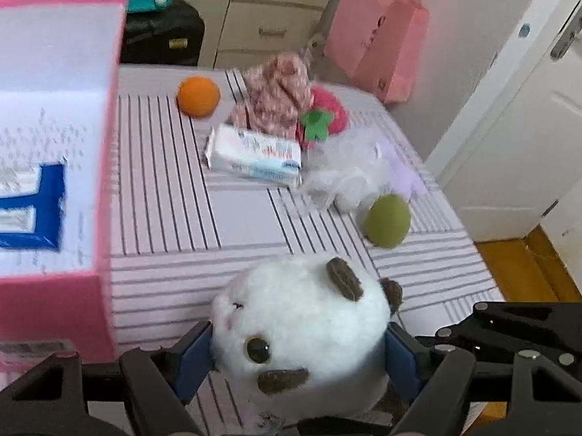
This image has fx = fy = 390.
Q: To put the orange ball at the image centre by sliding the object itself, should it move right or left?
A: Right
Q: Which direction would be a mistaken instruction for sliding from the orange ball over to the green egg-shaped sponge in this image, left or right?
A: Left
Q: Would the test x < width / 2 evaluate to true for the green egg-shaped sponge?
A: No
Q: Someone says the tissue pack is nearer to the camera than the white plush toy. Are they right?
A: No
